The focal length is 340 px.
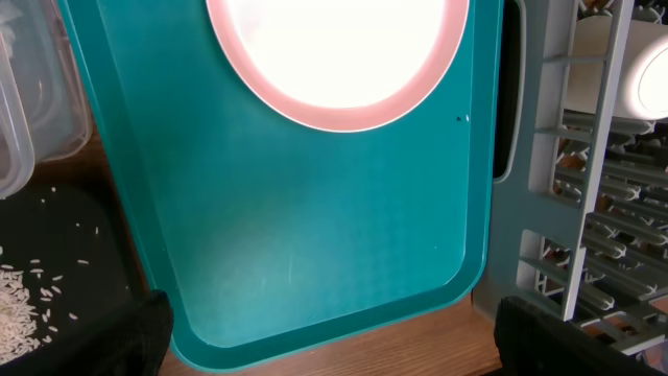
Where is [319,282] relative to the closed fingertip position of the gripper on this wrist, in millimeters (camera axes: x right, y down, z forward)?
(-13, 52, 216)

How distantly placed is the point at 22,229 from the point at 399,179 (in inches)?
11.11

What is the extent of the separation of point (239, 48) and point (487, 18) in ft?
0.653

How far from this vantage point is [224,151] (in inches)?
9.95

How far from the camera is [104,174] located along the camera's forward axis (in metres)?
0.234

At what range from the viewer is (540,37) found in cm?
24.8

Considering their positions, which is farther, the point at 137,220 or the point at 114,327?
the point at 137,220

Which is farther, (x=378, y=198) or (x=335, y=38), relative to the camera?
(x=378, y=198)

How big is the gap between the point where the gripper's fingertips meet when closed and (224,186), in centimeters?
18.8

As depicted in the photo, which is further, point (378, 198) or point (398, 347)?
point (398, 347)

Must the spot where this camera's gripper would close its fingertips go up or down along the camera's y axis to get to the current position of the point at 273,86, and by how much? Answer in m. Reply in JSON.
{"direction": "up", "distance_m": 0.107}

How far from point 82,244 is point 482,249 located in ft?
1.132

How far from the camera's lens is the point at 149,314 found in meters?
0.085

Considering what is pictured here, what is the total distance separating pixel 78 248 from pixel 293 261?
0.160 m

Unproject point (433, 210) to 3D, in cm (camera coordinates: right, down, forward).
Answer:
(9.4, 2.1, 32.5)

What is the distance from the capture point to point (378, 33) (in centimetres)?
25.6

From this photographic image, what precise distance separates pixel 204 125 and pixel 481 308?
33.5 centimetres

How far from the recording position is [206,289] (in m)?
0.280

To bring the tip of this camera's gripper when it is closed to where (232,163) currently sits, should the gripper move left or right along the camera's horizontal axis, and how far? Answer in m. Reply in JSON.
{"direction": "left", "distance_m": 0.077}

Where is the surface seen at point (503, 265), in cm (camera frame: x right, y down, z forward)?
(16.3, 7.4, 32.6)

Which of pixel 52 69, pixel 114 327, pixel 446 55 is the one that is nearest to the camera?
pixel 114 327

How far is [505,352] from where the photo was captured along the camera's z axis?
9.0 centimetres

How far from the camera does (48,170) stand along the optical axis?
0.223 meters

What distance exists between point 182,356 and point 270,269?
98 mm

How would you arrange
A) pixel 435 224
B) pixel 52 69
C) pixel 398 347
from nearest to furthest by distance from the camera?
pixel 52 69 < pixel 435 224 < pixel 398 347

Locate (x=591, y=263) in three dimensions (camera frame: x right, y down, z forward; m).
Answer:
(0.271, 0.079, 0.355)

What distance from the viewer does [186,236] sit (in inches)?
10.34
